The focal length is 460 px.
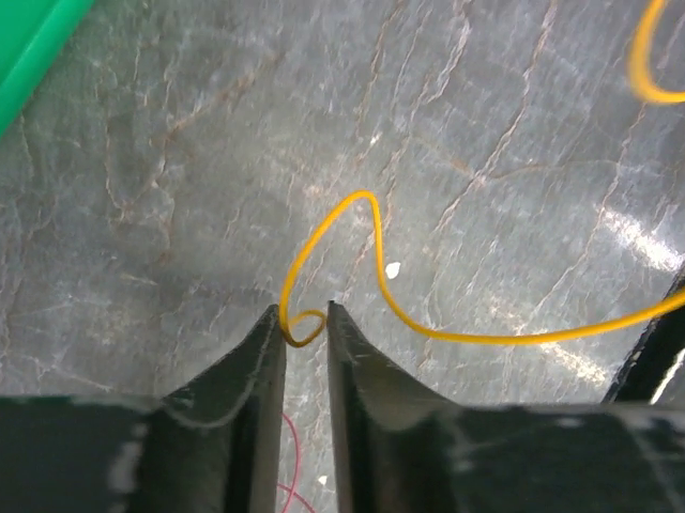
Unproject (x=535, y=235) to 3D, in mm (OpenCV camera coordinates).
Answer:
(91, -10, 224)

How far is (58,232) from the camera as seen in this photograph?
5.99 inches

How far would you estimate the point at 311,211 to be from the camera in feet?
0.601

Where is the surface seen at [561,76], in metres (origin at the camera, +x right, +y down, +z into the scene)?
(0.099, -0.082, 0.215)

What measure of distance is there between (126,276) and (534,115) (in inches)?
7.34

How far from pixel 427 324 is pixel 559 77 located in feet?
0.418

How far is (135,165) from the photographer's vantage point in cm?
15.8

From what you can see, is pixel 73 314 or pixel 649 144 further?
pixel 649 144

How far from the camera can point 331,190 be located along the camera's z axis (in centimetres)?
18.5

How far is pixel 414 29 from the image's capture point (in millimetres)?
187

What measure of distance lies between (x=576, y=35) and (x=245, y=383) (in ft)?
0.716

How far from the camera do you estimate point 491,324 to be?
0.733 ft

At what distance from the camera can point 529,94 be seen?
211 mm

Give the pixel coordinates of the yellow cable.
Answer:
(305, 328)

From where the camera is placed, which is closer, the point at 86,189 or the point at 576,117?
the point at 86,189

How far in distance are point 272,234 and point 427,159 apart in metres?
0.073

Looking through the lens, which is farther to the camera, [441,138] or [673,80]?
[673,80]

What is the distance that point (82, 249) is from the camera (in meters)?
0.156
